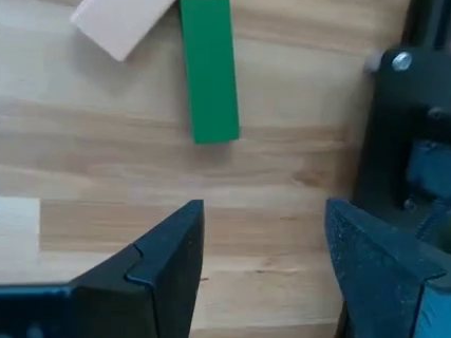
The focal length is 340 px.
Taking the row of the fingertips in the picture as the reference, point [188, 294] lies below it.
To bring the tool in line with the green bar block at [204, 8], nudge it left.
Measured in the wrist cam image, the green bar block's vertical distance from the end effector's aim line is 6.4 centimeters up.
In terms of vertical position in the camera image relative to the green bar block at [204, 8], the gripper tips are further down.
